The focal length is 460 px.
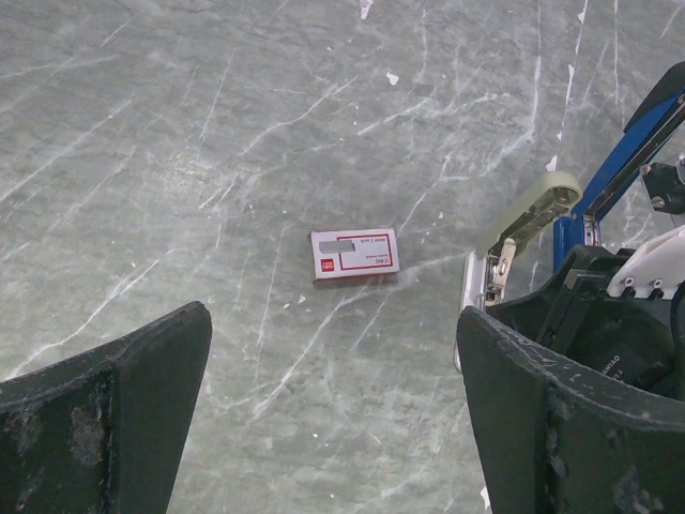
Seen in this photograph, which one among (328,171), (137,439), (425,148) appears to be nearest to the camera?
(137,439)

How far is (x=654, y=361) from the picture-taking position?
0.690ft

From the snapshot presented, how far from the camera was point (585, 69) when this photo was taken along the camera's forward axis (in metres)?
0.489

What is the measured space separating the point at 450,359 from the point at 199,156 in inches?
10.27

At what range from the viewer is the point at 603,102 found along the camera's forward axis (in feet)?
1.588

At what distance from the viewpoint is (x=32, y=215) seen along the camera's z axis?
0.331m

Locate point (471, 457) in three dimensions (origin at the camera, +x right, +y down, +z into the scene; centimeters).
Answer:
(10.4, 16.1, 36.7)

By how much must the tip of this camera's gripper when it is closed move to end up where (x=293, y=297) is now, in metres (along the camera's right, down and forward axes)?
(-0.035, 0.013, 0.213)

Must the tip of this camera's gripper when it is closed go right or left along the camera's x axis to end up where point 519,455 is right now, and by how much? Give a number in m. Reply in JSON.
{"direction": "right", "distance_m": 0.040}

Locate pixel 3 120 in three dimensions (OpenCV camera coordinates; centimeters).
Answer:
(-24.8, -10.0, 34.0)

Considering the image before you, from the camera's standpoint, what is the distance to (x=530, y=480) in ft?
0.288

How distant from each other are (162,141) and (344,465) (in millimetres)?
285

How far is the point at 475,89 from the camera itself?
0.448 metres

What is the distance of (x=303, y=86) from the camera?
1.324 feet

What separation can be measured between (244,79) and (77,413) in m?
0.362

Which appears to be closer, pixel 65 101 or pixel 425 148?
pixel 65 101

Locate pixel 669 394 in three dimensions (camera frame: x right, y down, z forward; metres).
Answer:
(0.145, 0.061, 0.199)

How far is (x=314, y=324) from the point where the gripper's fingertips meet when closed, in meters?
0.215

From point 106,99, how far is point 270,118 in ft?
0.416

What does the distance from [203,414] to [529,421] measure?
28.7 cm

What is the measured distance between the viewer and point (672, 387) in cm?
19.9

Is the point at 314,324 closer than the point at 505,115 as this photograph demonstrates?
Yes

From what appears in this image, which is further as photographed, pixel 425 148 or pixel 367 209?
pixel 425 148

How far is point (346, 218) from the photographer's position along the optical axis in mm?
386

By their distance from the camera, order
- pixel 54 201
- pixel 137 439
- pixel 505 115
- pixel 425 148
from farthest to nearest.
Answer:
pixel 505 115, pixel 425 148, pixel 54 201, pixel 137 439

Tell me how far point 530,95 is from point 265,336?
352mm

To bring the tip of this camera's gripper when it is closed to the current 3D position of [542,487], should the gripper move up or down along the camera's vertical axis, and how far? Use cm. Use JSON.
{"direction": "down", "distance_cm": 2.4}
